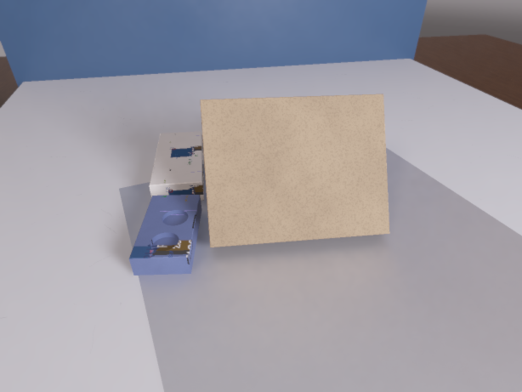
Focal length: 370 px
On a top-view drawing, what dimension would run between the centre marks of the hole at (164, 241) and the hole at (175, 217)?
0.03 m
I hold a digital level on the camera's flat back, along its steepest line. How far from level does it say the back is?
56 degrees
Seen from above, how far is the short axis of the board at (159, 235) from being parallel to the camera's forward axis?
88 degrees
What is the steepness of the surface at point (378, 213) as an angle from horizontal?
57 degrees
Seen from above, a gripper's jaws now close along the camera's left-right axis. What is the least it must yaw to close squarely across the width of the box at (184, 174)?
8 degrees
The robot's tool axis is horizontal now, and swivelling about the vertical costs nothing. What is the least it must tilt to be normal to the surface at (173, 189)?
0 degrees
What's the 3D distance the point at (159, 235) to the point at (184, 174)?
0.09 m
